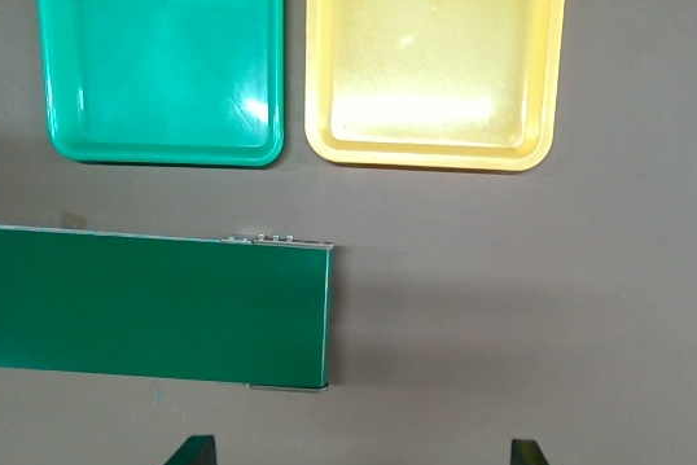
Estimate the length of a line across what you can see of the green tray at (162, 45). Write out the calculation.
Real size ≈ 25.1 cm
Edges: (43, 60), (283, 60)
Size in the image = 283 − 43 = 240 px
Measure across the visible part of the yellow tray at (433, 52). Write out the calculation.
Real size ≈ 26.4 cm
Edges: (308, 59), (558, 64)
Size in the image = √((558 − 308)² + (64 − 59)²) = 250 px
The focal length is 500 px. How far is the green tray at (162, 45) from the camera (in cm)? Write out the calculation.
Depth = focal length × real size ÷ size in the image = 500 × 25.1 ÷ 240 = 52.3 cm
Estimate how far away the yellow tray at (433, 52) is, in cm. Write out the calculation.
Depth = focal length × real size ÷ size in the image = 500 × 26.4 ÷ 250 = 52.8 cm
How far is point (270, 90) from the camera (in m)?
0.54
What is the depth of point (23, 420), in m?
0.61
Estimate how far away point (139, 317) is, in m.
0.52
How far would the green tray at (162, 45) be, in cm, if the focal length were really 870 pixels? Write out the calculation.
Depth = focal length × real size ÷ size in the image = 870 × 25.1 ÷ 240 = 91.0 cm
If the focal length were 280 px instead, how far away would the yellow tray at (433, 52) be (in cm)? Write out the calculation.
Depth = focal length × real size ÷ size in the image = 280 × 26.4 ÷ 250 = 29.6 cm
